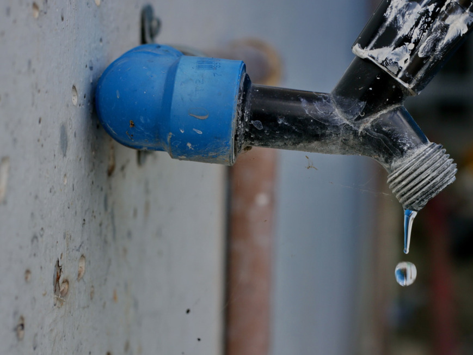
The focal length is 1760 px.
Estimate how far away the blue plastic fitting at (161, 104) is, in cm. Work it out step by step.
Endpoints: (96, 87), (238, 116)
Real size ≈ 4.2 cm
Size in the image = √((238 − 96)² + (116 − 87)²) = 145 px
Depth = focal length × real size ÷ size in the image = 1760 × 4.2 ÷ 145 = 51.0 cm
